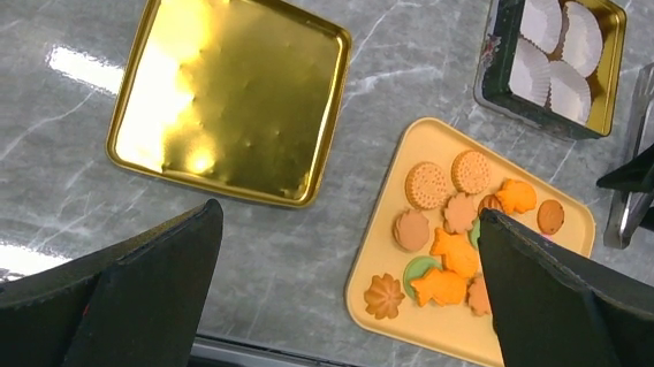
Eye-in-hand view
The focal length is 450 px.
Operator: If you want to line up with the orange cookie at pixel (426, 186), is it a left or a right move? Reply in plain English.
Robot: With respect to the fingers, the orange cookie at pixel (426, 186) is located on the right.
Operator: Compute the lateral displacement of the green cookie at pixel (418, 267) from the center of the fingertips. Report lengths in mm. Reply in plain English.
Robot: I need to move sideways to line up with the green cookie at pixel (418, 267), and the move is 57mm right.
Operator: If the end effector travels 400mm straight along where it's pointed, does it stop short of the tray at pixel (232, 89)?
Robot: No.
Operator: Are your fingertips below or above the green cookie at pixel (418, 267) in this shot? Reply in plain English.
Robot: In the shot, the fingertips are above the green cookie at pixel (418, 267).
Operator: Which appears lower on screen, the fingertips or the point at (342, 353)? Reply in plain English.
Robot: In the shot, the point at (342, 353) appears lower than the fingertips.
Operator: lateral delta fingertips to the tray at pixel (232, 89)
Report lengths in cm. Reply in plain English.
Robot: The lateral offset of the tray at pixel (232, 89) from the gripper fingertips is 11.3cm left.
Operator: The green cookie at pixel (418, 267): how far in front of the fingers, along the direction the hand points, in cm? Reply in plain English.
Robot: Along where the gripper points, the separation between its tips and the green cookie at pixel (418, 267) is 12.7cm.
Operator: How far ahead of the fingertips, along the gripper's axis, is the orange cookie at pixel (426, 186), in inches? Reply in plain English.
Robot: Along the tool axis, the orange cookie at pixel (426, 186) sits beyond the tool tip by 7.6in.
